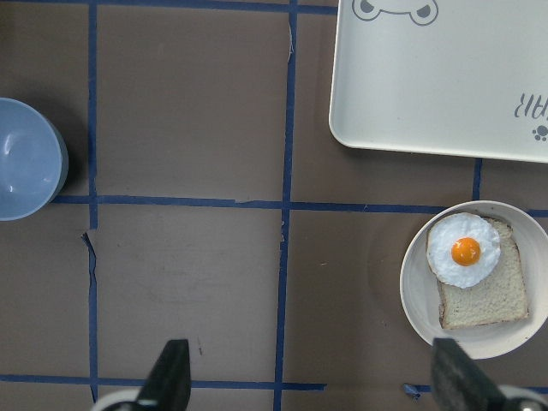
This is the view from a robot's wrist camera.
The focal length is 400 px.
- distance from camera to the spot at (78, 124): 19.1 in
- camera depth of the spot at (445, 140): 19.4 in
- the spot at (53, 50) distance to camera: 18.7 in
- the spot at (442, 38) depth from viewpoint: 19.0 in
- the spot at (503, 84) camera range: 19.3 in
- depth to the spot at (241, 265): 19.9 in
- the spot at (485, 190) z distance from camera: 19.8 in
